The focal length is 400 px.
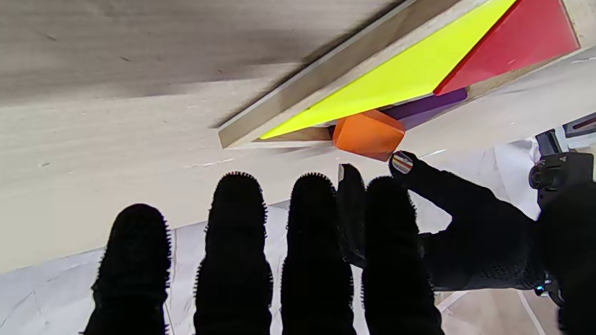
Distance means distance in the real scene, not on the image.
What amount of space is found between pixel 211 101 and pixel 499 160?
1039 mm

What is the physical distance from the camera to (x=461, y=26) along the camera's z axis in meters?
0.143

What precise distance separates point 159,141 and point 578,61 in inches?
12.70

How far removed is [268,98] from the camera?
0.181 metres

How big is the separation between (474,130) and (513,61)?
1.113 feet

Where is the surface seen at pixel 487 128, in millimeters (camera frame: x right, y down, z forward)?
(264, -54, 532)

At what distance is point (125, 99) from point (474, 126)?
17.31 inches

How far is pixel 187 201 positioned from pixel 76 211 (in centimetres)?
9.8

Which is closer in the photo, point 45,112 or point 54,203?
point 45,112

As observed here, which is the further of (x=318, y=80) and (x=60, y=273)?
(x=60, y=273)

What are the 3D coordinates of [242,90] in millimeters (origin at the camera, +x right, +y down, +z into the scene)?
(-24, -33, 173)

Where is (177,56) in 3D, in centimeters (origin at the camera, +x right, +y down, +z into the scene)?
(-3.9, -3.6, 13.2)

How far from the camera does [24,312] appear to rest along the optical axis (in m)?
0.478

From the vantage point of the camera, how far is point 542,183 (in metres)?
0.286

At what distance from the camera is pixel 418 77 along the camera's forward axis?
0.183m

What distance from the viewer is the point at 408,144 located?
446 millimetres

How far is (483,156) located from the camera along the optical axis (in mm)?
1007

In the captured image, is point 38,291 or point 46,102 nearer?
point 46,102

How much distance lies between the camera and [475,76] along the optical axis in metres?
0.204

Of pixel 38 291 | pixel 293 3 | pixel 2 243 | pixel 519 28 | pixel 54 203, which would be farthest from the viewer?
pixel 38 291

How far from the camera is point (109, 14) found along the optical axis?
10.3cm

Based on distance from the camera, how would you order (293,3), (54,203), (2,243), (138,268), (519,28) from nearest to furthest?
(138,268) < (293,3) < (519,28) < (54,203) < (2,243)

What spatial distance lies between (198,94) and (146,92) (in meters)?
0.021
